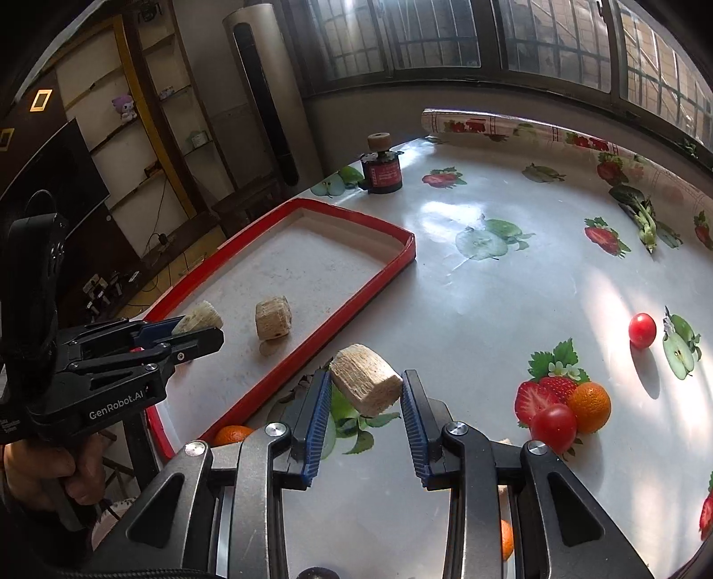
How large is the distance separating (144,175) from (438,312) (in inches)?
83.36

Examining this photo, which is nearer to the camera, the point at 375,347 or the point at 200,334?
the point at 200,334

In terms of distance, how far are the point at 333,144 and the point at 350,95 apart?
0.470 meters

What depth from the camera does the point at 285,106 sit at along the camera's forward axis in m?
1.439

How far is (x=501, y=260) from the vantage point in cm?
25.5

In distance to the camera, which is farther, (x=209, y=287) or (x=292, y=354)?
(x=209, y=287)

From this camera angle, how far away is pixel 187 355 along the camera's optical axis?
0.484 ft

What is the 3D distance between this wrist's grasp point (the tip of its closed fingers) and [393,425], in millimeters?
67

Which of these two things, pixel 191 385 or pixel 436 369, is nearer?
pixel 436 369

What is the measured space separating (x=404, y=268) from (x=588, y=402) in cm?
20.8

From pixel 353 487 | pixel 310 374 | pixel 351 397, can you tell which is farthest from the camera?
pixel 310 374

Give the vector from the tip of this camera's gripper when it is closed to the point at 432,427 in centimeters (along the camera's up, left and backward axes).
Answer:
(0.0, -2.0, 5.3)

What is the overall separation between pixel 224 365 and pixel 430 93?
1.559 metres

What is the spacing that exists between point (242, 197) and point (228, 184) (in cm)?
55.0

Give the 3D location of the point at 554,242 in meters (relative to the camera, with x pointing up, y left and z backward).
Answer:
(0.076, -0.223, -0.258)

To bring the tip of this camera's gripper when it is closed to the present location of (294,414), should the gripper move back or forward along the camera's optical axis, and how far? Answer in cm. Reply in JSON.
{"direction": "back", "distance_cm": 4.4}

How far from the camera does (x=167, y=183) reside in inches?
56.97

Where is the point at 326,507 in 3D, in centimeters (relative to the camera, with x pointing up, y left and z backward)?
(-13.1, 2.4, -14.3)

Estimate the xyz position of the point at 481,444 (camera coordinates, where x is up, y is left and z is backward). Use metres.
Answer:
(-0.039, -0.033, -0.065)

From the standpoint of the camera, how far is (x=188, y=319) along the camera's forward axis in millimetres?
168

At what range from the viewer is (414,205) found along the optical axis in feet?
1.166

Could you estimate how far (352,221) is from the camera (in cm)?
31.7

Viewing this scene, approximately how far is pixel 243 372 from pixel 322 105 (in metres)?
2.063

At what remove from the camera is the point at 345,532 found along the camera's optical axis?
0.425ft

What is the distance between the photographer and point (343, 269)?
0.285 metres

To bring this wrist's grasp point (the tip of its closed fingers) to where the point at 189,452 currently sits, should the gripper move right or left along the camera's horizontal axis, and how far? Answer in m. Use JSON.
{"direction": "left", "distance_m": 0.050}

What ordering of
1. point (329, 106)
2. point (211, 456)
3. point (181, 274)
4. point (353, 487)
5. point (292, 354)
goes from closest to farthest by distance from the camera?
point (211, 456)
point (353, 487)
point (292, 354)
point (181, 274)
point (329, 106)
